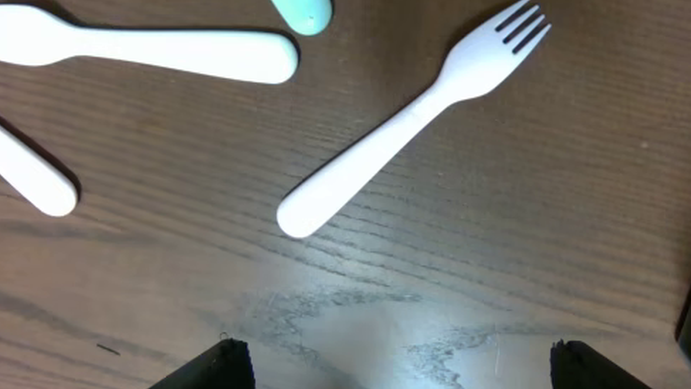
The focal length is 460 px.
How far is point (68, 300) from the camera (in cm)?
25.0
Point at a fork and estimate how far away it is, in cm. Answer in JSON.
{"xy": [493, 50], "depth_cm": 20.4}
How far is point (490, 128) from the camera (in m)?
0.22
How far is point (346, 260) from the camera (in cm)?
24.0
